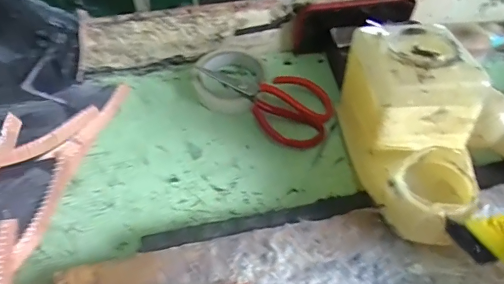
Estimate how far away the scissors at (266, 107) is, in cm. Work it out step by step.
Edges: (195, 66), (334, 113)
True size parallel to the image plane ≈ 18.6 cm
Size in pixels = √((334 - 195)² + (113 - 66)²) = 147 px
Focal length ≈ 400 px
Depth = focal length × true size / size in pixels = 400 × 18.6 / 147 = 50.6 cm
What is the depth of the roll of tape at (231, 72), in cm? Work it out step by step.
Edges: (192, 81), (264, 80)
True size parallel to the image plane ≈ 9.4 cm
Size in pixels = √((264 - 192)² + (81 - 80)²) = 72 px
Depth = focal length × true size / size in pixels = 400 × 9.4 / 72 = 52.2 cm
